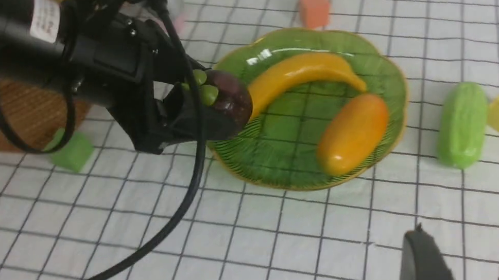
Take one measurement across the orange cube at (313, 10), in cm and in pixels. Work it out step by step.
Physical span ≈ 4.5 cm
Edges: (299, 12), (329, 8)
Span in pixels = √((329 − 299)² + (12 − 8)²) = 30 px
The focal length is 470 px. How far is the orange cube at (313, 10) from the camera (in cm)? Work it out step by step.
Distance from the camera = focal length × physical span ÷ span in pixels = 470 × 4.5 ÷ 30 = 70.5 cm
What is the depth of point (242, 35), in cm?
69.8
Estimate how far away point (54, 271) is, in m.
0.501
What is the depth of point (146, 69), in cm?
35.1
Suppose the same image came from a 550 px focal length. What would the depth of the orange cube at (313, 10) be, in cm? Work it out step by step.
Distance from the camera = focal length × physical span ÷ span in pixels = 550 × 4.5 ÷ 30 = 82.5 cm
